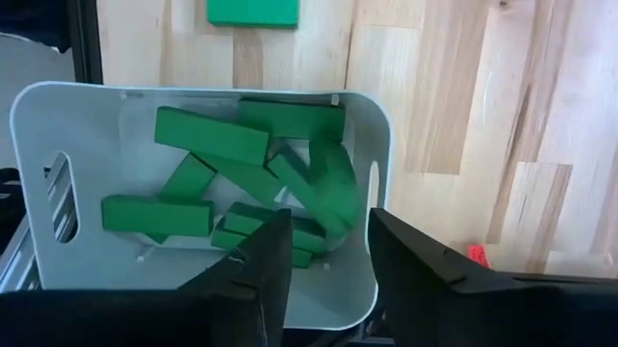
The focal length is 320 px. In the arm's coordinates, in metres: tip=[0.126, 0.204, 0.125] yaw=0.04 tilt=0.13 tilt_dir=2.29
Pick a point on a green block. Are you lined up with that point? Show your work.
Green block: at (200, 134)
Spot straight below the gripper: (336, 159)
Gap right in the image ≈ -0.091 m
Gap up in the image ≈ 0.015 m
Image right, in the arm's axes = (cos(yaw), sin(yaw)) = (cos(0.04), sin(0.04)) = (0.999, 0.040)
Image up, in the arm's axes = (-sin(yaw), cos(yaw)) = (-0.040, 0.999)
Move = gap right × image right + gap up × image up = -0.091 × (0.999, 0.040) + 0.015 × (-0.040, 0.999) = (-0.092, 0.011) m
Goal = tip + move = (0.126, 0.204) + (-0.092, 0.011) = (0.034, 0.215) m
Distance to move = √((-0.092)² + 0.011²) = 0.093 m
Lined up (within 0.02 m)? 0.093 ≥ 0.02, so no
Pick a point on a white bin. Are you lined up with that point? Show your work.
White bin: at (84, 120)
Spot straight below the gripper: (336, 159)
Gap right in the image ≈ -0.163 m
Gap up in the image ≈ 0.025 m
Image right, in the arm's axes = (cos(yaw), sin(yaw)) = (cos(0.04), sin(0.04)) = (0.999, 0.040)
Image up, in the arm's axes = (-sin(yaw), cos(yaw)) = (-0.040, 0.999)
Move = gap right × image right + gap up × image up = -0.163 × (0.999, 0.040) + 0.025 × (-0.040, 0.999) = (-0.164, 0.018) m
Goal = tip + move = (0.126, 0.204) + (-0.164, 0.018) = (-0.038, 0.222) m
Distance to move = √((-0.164)² + 0.018²) = 0.165 m
Lined up (within 0.02 m)? 0.165 ≥ 0.02, so no
